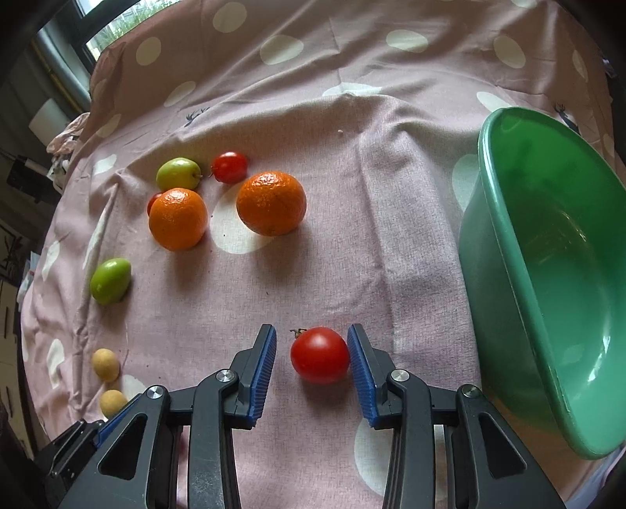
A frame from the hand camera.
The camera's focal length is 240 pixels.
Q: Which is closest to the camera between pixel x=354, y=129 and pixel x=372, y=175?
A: pixel x=372, y=175
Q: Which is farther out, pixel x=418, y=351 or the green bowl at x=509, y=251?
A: pixel x=418, y=351
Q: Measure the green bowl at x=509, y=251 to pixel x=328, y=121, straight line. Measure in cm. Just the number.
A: 16.8
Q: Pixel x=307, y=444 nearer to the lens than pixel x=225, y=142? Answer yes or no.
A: Yes
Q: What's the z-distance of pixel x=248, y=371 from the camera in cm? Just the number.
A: 8.1
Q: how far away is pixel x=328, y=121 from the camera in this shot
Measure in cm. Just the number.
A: 16.9
